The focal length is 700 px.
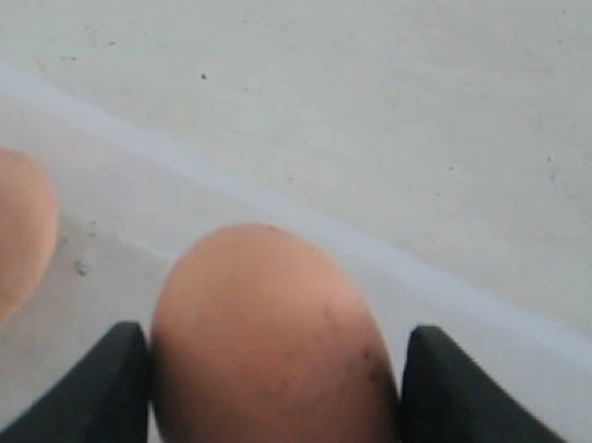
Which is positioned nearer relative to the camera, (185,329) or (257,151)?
(185,329)

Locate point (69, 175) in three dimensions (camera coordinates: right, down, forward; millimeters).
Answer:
(-70, -14, 217)

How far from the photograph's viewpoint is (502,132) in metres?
0.236

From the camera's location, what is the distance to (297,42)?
0.242 m

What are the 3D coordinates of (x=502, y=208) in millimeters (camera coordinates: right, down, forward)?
(66, -4, 226)

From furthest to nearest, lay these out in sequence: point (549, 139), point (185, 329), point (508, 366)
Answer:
1. point (549, 139)
2. point (508, 366)
3. point (185, 329)

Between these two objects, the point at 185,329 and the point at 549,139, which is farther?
the point at 549,139

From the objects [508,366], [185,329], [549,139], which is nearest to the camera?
[185,329]

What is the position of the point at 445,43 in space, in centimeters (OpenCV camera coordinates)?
(5.2, -6.2, 24.7)

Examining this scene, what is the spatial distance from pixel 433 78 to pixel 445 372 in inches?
6.27

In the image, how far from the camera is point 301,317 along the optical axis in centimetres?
11.1

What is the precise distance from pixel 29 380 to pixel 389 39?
0.158m

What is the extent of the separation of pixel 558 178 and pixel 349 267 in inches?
3.01

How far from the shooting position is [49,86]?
227 mm

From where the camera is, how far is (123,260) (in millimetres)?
209

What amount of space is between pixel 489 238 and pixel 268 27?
4.04 inches

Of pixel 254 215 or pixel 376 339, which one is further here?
pixel 254 215

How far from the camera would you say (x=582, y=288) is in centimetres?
21.9

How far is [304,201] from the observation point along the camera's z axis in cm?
22.1

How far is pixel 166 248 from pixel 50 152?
4.9 cm

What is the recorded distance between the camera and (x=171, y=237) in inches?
8.38

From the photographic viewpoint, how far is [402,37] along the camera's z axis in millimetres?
246

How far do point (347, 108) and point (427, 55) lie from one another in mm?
36
